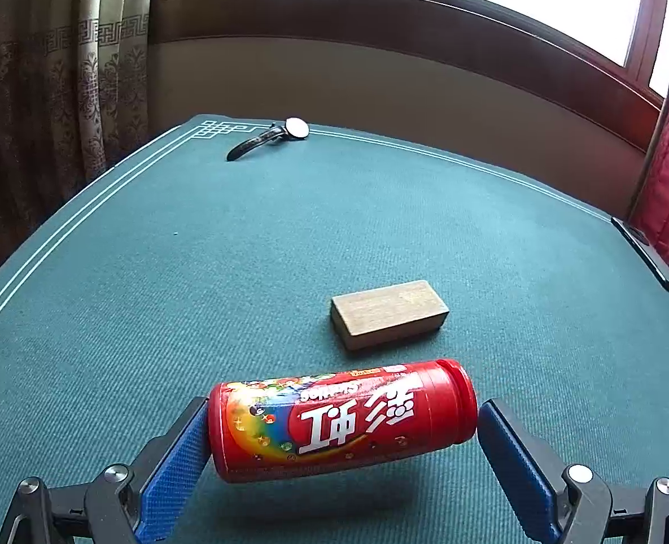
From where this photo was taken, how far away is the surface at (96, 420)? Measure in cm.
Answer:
12.1 centimetres
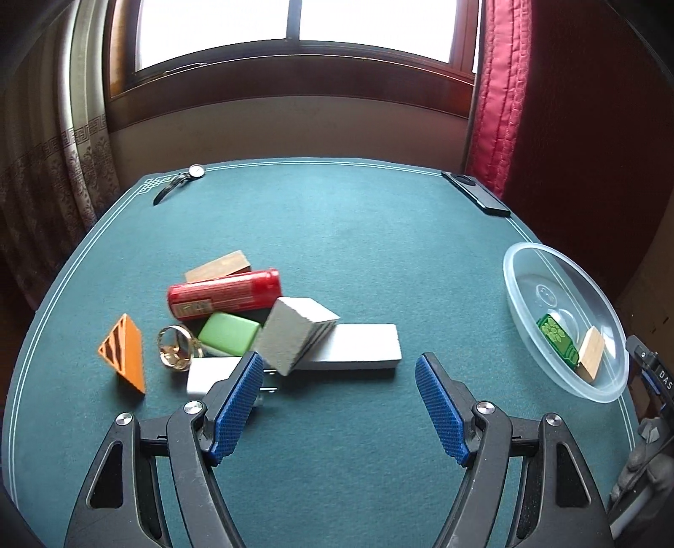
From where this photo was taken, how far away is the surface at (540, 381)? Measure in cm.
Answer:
17.2 centimetres
